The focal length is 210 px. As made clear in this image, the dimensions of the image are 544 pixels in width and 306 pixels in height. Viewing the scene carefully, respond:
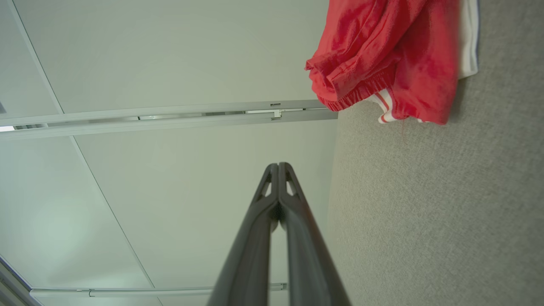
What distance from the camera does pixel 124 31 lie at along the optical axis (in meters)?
0.474

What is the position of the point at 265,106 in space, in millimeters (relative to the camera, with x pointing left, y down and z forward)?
(15, -119, 551)

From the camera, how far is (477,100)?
11.9 cm

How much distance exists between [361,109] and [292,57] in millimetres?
313

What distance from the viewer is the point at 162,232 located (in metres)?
0.682

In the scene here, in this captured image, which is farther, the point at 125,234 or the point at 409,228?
the point at 125,234

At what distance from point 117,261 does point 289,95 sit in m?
0.833

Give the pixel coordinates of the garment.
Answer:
(391,55)

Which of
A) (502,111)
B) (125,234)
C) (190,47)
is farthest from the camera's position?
(125,234)

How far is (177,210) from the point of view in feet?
2.143

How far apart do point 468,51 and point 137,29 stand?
60.2cm

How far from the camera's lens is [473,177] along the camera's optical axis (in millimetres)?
124

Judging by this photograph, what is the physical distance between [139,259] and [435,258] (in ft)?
2.881

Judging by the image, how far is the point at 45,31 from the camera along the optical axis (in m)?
0.461

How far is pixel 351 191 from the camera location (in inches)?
11.99

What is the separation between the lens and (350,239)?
315 millimetres

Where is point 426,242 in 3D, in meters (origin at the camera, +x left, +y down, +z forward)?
(-0.125, 0.073, 0.164)

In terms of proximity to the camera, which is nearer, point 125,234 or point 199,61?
point 199,61
